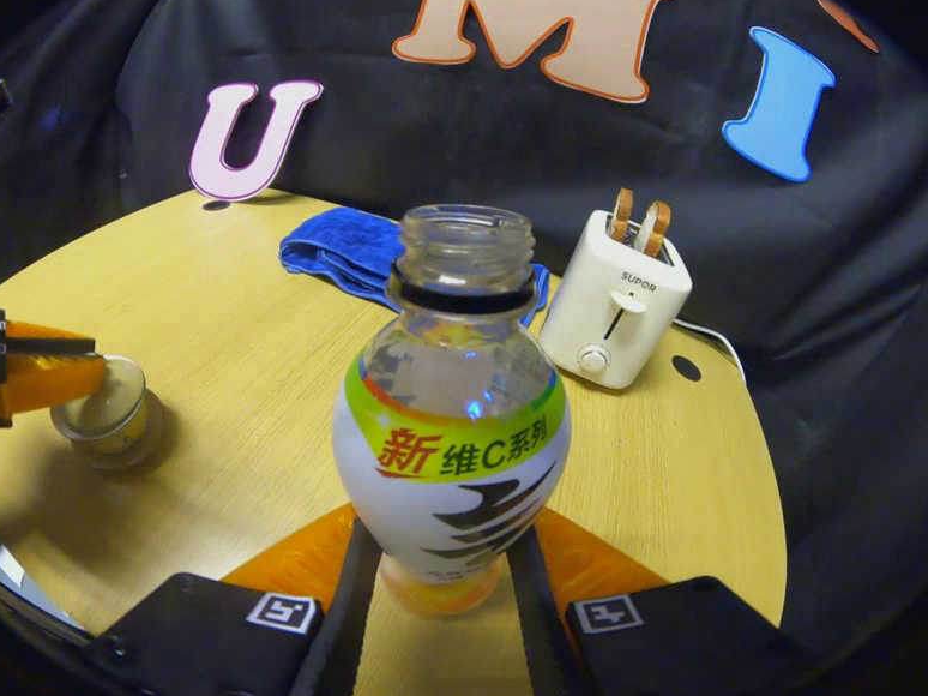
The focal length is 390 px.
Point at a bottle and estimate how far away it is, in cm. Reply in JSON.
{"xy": [451, 420], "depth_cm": 7.7}
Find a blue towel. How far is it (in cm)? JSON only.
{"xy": [344, 246], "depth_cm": 47.7}
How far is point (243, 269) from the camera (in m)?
0.452
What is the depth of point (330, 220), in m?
0.539
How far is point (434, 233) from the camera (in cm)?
7.4
